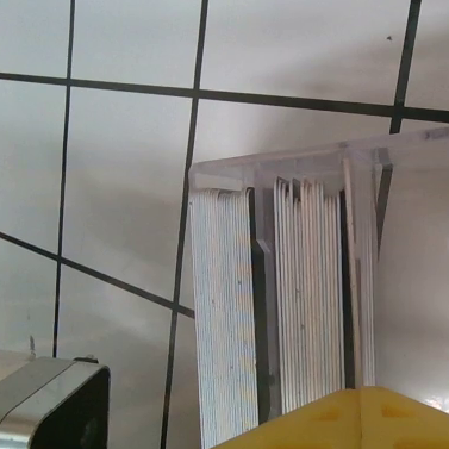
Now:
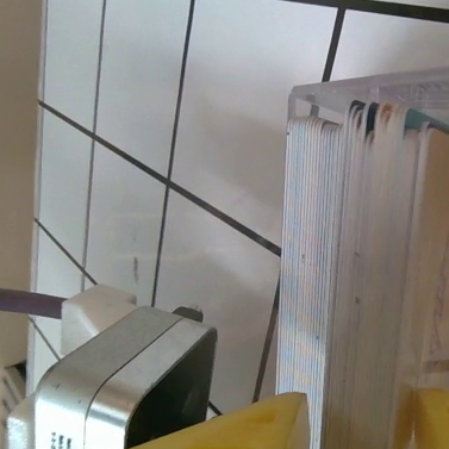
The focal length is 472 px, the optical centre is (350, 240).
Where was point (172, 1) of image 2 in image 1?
[48, 97]
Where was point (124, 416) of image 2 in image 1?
[25, 438]
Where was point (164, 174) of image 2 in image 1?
[55, 251]
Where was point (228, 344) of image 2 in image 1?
[132, 399]
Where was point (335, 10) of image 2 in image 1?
[190, 99]
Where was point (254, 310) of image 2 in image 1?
[152, 361]
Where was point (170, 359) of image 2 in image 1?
[69, 393]
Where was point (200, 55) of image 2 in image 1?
[80, 142]
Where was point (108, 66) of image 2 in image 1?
out of view
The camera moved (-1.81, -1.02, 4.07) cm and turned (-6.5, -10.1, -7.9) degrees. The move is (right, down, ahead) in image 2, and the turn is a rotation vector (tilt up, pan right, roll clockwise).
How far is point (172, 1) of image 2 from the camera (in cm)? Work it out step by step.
Match in image 1: (48, 97)
Lens distortion: small
With the camera's turn undone = (48, 97) rotated by (6.5, 10.1, 7.9) degrees = (168, 18)
Parallax in y = 18 − 1 = 17 px
Pixels from centre = 18 − 240 = -222 px
Depth = (focal length × move down − pixels from centre × move ahead) ÷ parallax = (472 × (-1.02) − (-222) × 4.07) ÷ 17 = (-481.44 − (-903.54)) ÷ 17 = 422.1 ÷ 17 = 24.8 cm
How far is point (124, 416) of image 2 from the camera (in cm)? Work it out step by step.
Match in image 1: (25, 438)
Lens distortion: too large to triangulate
Depth ≈ 9.8 cm
